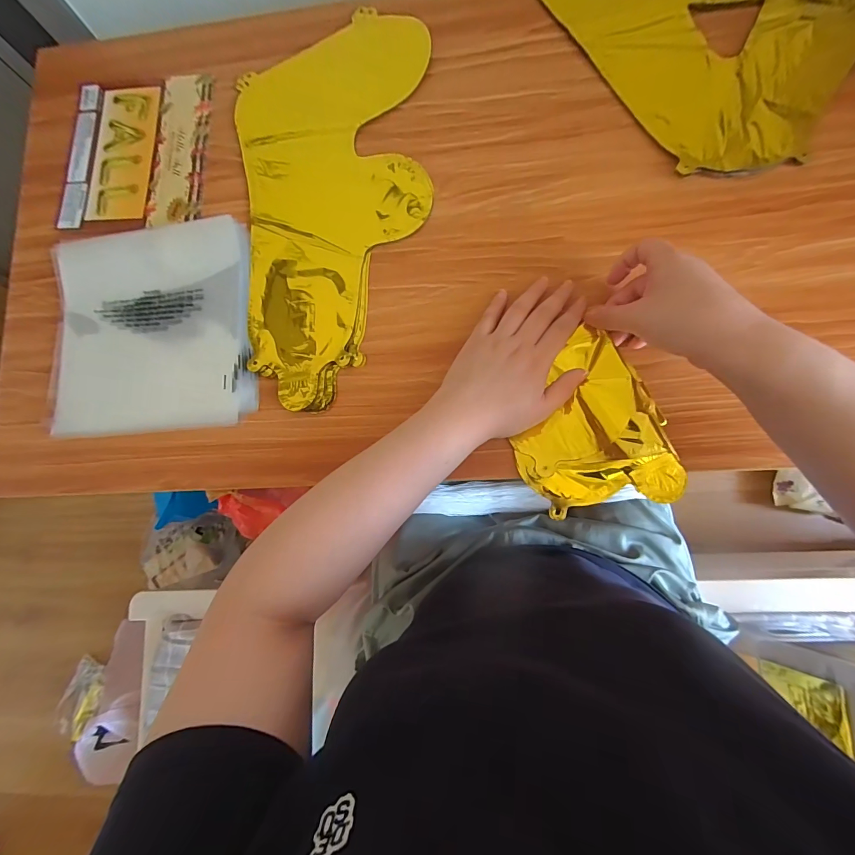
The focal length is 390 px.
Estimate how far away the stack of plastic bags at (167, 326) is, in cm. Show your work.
Endpoints: (154, 228), (154, 432)
Physical size ≈ 21.1 cm
Apparent size = 432 - 228 = 204 px
Distance from the camera = focal length × physical size / apparent size = 390 × 21.1 / 204 = 40.3 cm
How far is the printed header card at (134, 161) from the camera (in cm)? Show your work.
Endpoints: (69, 153), (205, 153)
Physical size ≈ 15.6 cm
Apparent size = 205 - 69 = 136 px
Distance from the camera = focal length × physical size / apparent size = 390 × 15.6 / 136 = 44.7 cm
